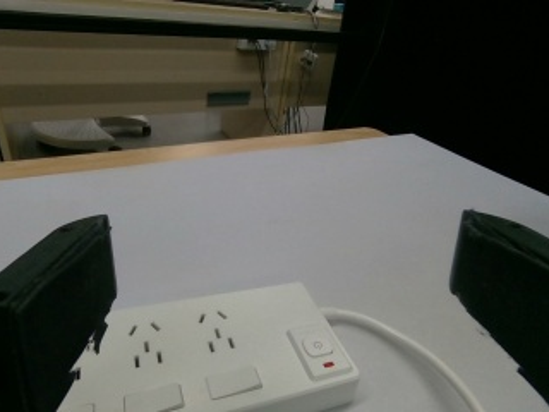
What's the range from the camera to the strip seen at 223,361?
22.0 cm
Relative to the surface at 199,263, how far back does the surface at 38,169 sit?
12.9 cm
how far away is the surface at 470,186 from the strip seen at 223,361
48.3 cm
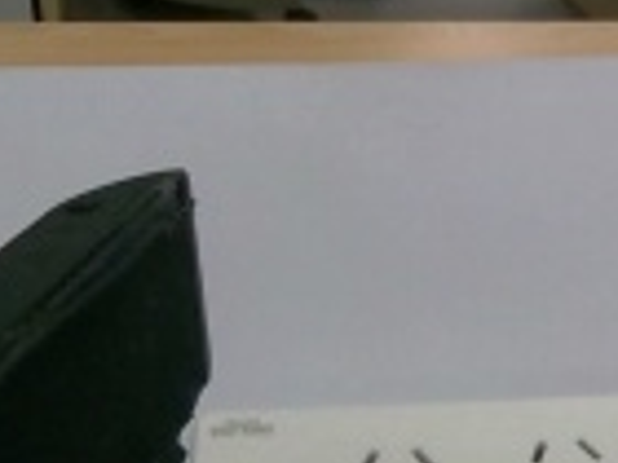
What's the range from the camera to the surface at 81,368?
7.9 cm
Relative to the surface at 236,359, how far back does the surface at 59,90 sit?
13.6 cm
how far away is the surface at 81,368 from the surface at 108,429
0.7 cm
